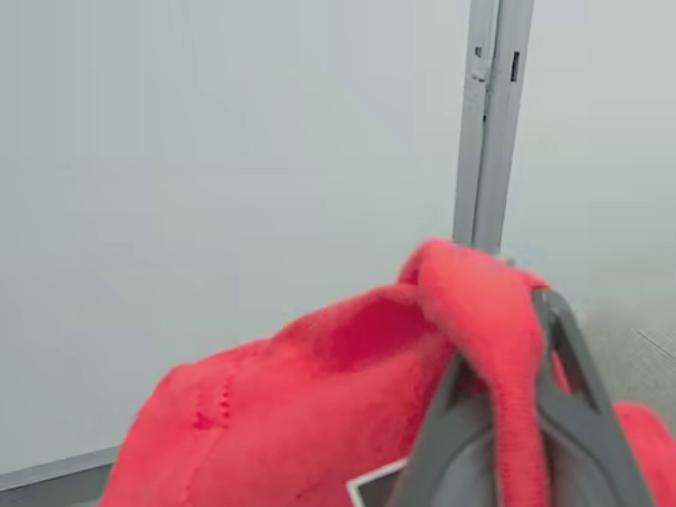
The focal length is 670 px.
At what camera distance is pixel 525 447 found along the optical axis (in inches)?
2.79

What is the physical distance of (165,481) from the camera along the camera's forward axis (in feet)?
0.367

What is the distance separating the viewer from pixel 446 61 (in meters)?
0.745

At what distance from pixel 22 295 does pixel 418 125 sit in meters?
0.424

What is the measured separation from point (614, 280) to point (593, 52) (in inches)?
13.88

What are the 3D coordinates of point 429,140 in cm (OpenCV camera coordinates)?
(10.5, -13.1, 77.4)

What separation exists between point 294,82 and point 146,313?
279mm

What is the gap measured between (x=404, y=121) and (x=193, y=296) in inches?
11.54

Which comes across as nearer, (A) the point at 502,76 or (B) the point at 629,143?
(A) the point at 502,76

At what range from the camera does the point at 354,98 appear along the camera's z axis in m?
0.726

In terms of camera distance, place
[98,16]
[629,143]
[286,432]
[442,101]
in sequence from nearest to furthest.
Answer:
[286,432] < [98,16] < [442,101] < [629,143]

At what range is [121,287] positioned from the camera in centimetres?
72.0

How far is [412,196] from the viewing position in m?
0.795

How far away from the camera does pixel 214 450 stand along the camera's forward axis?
0.372 ft

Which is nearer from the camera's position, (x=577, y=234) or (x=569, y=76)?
(x=569, y=76)

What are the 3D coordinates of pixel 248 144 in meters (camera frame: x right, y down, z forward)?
(-0.084, -0.108, 0.708)

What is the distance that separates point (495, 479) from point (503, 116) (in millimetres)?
770

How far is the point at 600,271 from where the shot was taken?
0.948m

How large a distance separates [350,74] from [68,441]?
0.481 metres

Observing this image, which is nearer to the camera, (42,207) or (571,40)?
(42,207)

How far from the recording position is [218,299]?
30.00 inches

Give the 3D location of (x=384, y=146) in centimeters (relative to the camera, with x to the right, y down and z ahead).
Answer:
(5.3, -12.0, 75.9)

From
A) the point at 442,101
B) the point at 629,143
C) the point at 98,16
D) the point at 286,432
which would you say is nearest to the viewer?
the point at 286,432
